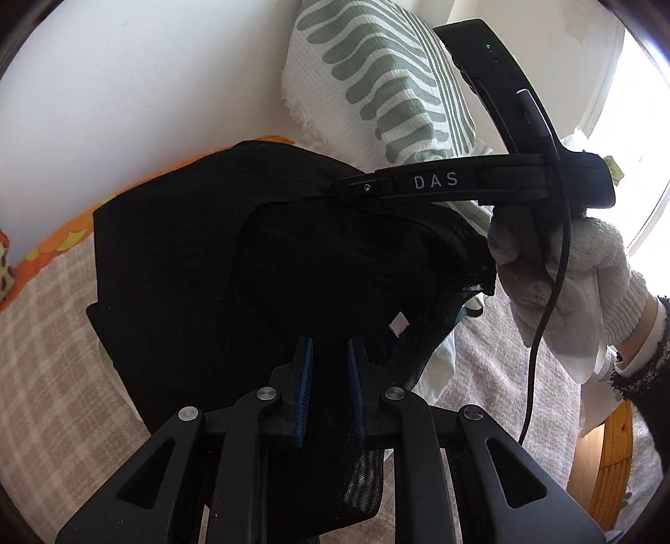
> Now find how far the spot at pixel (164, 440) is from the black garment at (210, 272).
It comes to 3 inches.
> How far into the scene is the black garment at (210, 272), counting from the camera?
Roughly 5 inches from the viewpoint.
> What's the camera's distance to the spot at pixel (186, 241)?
Somewhere near 5 inches.
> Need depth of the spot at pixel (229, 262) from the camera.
5 inches from the camera.
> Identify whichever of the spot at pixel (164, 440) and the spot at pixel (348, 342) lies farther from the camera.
The spot at pixel (348, 342) sits farther back.
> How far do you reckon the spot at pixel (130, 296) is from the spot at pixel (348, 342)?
Estimated: 4 inches.
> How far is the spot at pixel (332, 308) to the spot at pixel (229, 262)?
I'd say 2 inches.
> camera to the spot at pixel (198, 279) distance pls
About 4 inches.
